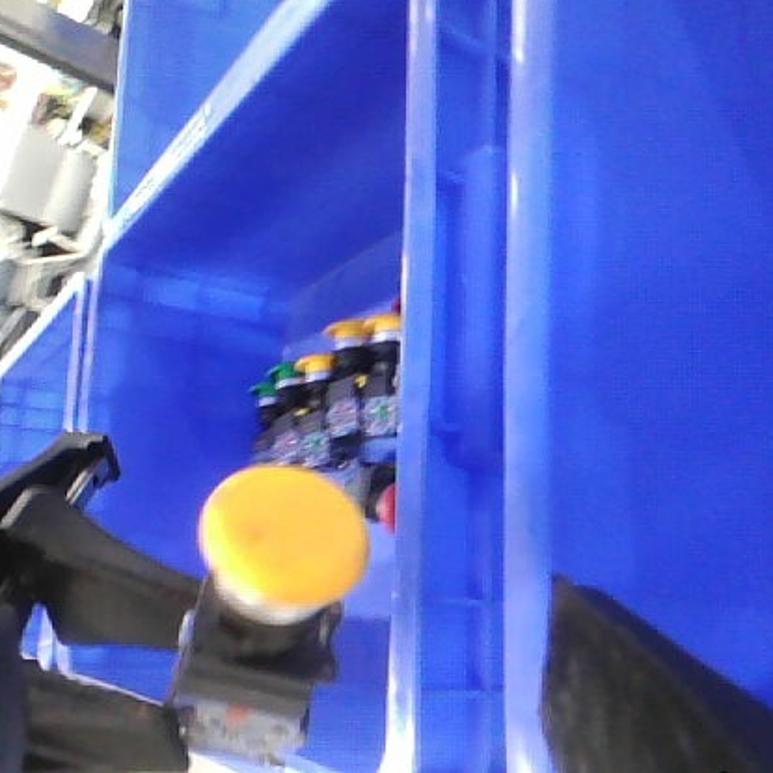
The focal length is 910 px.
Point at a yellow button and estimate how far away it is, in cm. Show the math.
Pixel: (284, 537)
Edges: (200, 537), (367, 537)
Apparent span = 367 - 200 = 167 px
Actual span: about 3.6 cm
Depth = focal length * actual span / apparent span = 910 * 3.6 / 167 = 19.6 cm
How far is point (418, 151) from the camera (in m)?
0.283
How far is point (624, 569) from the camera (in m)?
0.213
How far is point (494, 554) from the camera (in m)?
0.271
